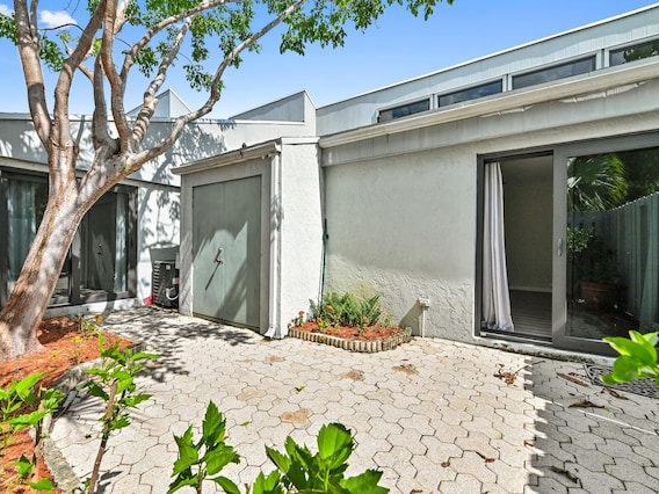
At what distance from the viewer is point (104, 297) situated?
23.8ft

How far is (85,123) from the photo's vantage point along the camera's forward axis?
6690 mm

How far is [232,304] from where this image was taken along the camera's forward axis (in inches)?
249

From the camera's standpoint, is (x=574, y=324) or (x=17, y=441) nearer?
(x=17, y=441)

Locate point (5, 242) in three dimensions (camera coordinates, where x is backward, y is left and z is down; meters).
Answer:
(-5.83, 5.53, -0.07)

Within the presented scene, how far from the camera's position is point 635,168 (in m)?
4.28

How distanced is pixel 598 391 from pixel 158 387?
4522 mm

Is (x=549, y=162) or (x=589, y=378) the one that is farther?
(x=549, y=162)

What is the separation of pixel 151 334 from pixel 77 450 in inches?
127

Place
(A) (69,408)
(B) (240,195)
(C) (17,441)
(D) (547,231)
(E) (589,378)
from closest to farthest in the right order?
1. (C) (17,441)
2. (A) (69,408)
3. (E) (589,378)
4. (B) (240,195)
5. (D) (547,231)

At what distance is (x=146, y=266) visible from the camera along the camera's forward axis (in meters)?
7.97

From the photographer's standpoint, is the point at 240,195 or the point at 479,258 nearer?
the point at 479,258

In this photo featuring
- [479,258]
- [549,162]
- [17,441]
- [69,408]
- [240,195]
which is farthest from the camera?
[549,162]

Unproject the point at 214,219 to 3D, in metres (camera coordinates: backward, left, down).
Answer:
(-6.67, 2.22, -0.52)

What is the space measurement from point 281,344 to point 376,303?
5.63ft

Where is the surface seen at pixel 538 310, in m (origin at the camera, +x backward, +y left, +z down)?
(-7.16, -4.16, 1.26)

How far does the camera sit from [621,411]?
326 centimetres

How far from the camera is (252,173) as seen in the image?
239 inches

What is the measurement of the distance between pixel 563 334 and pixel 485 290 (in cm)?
111

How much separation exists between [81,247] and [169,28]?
5137 millimetres

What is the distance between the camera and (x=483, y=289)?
5332mm

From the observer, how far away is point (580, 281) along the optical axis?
180 inches

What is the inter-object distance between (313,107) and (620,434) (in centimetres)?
1271
